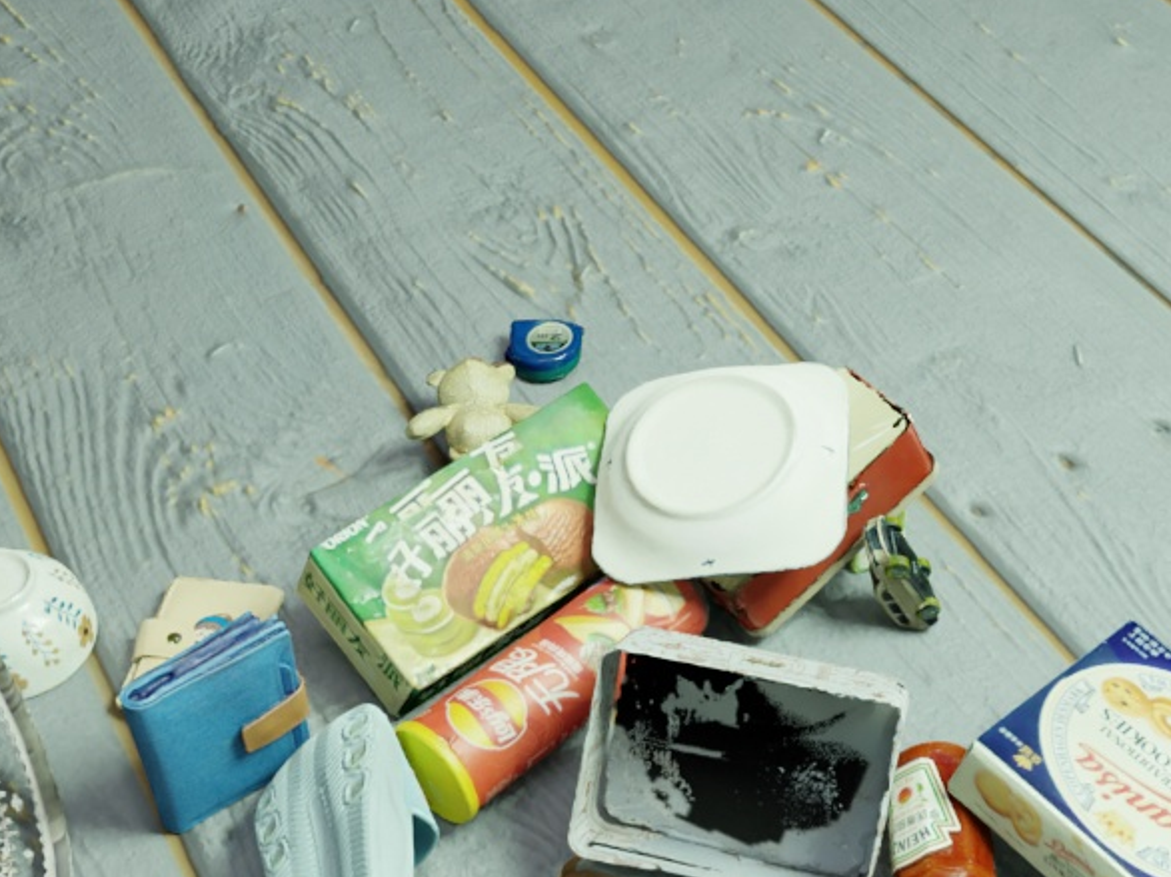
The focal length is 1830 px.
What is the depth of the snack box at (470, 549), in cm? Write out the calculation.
Edge pixels: (320, 624), (607, 413)
Real span parallel to the image plane ≈ 23.3 cm
Span in the image = sqrt((607 - 320)^2 + (624 - 413)^2) = 356 px
Distance from the camera = focal length * real span / span in the image = 1830 * 23.3 / 356 = 119.8 cm
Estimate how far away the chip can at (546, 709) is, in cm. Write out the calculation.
Edge pixels: (423, 791), (697, 585)
Real span parallel to the image plane ≈ 21.4 cm
Span in the image = sqrt((697 - 423)^2 + (791 - 585)^2) = 343 px
Distance from the camera = focal length * real span / span in the image = 1830 * 21.4 / 343 = 114.2 cm
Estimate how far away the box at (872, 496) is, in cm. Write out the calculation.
Edge pixels: (896, 406), (749, 636)
Real span parallel to the image plane ≈ 17.7 cm
Span in the image = sqrt((896 - 749)^2 + (636 - 406)^2) = 273 px
Distance from the camera = focal length * real span / span in the image = 1830 * 17.7 / 273 = 118.6 cm
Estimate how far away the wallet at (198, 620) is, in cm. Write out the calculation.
Edge pixels: (127, 671), (284, 595)
Real span parallel to the image plane ≈ 11.4 cm
Span in the image = sqrt((284 - 127)^2 + (671 - 595)^2) = 174 px
Distance from the camera = focal length * real span / span in the image = 1830 * 11.4 / 174 = 119.9 cm
